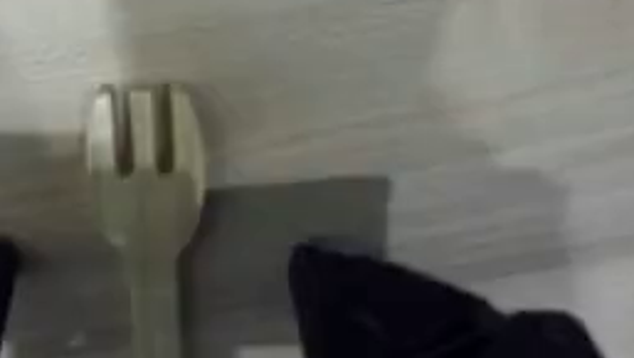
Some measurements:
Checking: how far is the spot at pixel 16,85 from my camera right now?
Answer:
17.9 cm.
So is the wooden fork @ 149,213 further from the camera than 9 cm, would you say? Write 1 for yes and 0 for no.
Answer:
1
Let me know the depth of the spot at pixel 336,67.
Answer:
19.0 cm.
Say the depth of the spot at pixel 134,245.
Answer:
19.3 cm.
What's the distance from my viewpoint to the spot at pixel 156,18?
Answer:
17.9 cm.
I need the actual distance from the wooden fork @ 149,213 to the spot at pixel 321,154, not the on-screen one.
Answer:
3.9 cm.
